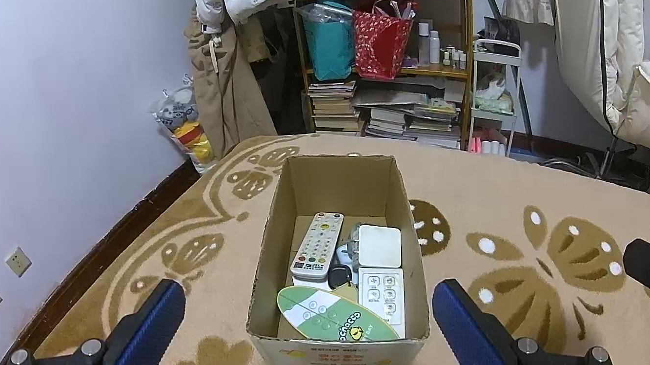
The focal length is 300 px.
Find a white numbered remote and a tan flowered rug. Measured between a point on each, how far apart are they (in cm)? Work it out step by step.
White numbered remote: at (312, 263), depth ≈ 32.8 cm
Tan flowered rug: at (534, 239), depth ≈ 35.7 cm
Gap across the image ≈ 33.6 cm
Depth gap = 35.7 - 32.8 = 2.9 cm
Distance = sqrt(gap across the image^2 + depth gap^2) = sqrt(33.6^2 + 2.9^2) = 33.7 cm
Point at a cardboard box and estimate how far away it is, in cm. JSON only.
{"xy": [363, 188], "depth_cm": 41.1}
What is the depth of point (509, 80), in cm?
110.3
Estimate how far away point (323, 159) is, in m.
0.39
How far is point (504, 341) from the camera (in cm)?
6.5
